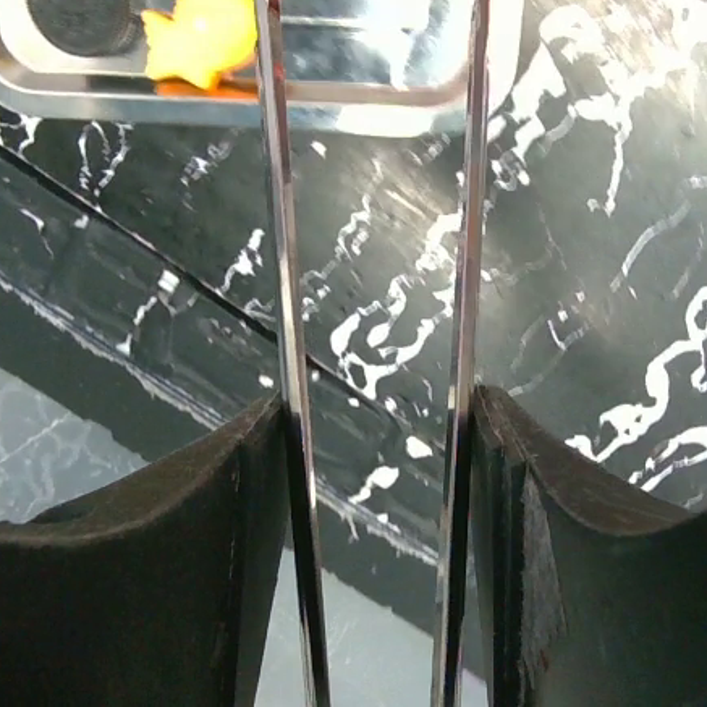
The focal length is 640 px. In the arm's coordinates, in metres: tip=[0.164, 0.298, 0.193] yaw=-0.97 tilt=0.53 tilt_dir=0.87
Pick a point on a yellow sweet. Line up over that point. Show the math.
Yellow sweet: at (209, 34)
Going straight down, the gripper lands at: (445, 229)
Gap right in the image: about -0.103 m
Gap up in the image: about 0.086 m
Image right, in the arm's axes = (cos(yaw), sin(yaw)) = (cos(-0.97), sin(-0.97)) = (0.565, -0.825)
Image up, in the arm's axes = (-sin(yaw), cos(yaw)) = (0.825, 0.565)
Move = gap right * image right + gap up * image up = -0.103 * (0.565, -0.825) + 0.086 * (0.825, 0.565) = (0.013, 0.134) m
New position = tip + move = (0.164, 0.298) + (0.013, 0.134) = (0.177, 0.432) m
Length of the move = sqrt(0.013^2 + 0.134^2) = 0.135 m
Lined up before moving (within 0.02 m)? 0.135 >= 0.02, so no
